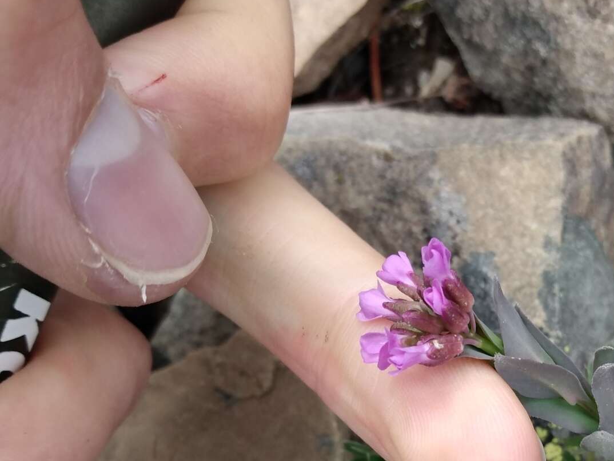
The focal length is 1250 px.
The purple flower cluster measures 0.013 m across.
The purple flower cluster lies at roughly 0.125 m from the camera.
